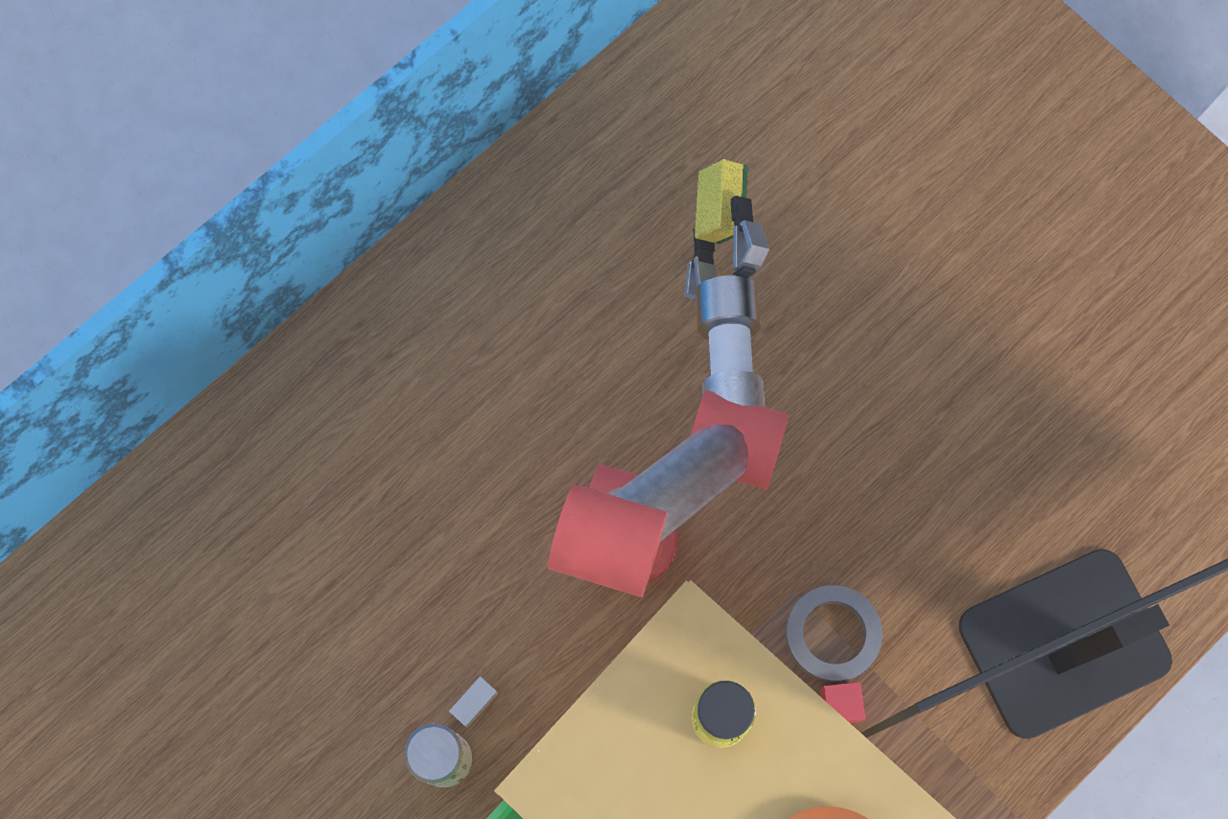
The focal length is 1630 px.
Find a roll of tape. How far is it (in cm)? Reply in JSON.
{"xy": [861, 614], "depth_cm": 195.9}
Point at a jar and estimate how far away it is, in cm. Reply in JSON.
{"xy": [723, 713], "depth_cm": 160.3}
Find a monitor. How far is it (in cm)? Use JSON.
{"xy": [1058, 673], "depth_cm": 194.9}
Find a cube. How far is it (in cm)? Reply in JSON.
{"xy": [845, 700], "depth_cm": 191.3}
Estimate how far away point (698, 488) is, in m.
1.702
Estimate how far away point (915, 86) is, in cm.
217.2
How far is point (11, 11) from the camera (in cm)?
298.0
